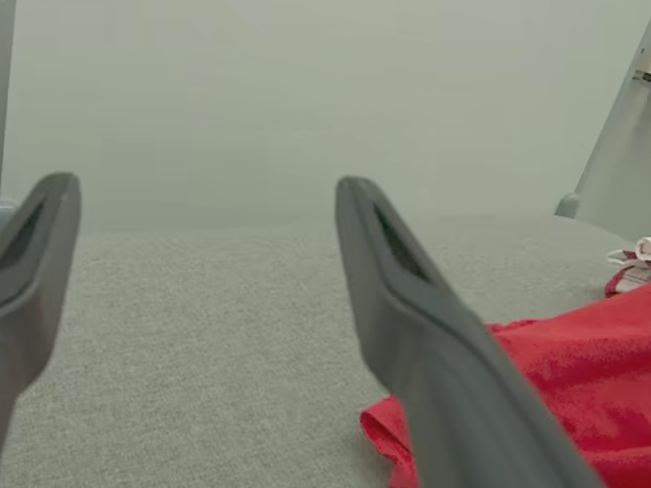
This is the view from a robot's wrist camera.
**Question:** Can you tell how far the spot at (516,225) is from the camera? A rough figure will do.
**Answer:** 27 inches.

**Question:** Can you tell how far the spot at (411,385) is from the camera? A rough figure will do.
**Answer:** 3 inches.

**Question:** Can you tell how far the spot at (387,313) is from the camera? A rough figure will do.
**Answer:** 3 inches.

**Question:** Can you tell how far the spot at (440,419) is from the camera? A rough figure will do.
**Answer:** 3 inches.

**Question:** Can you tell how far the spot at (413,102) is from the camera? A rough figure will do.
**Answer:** 36 inches.

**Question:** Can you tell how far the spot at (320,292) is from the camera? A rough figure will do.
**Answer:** 17 inches.

